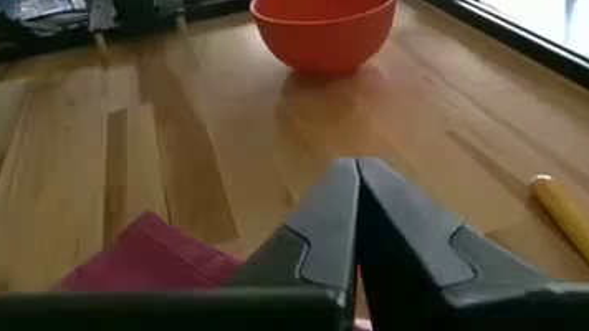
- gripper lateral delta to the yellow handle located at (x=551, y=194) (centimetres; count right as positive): 14.7
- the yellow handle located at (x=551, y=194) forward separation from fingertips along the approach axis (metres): 0.203
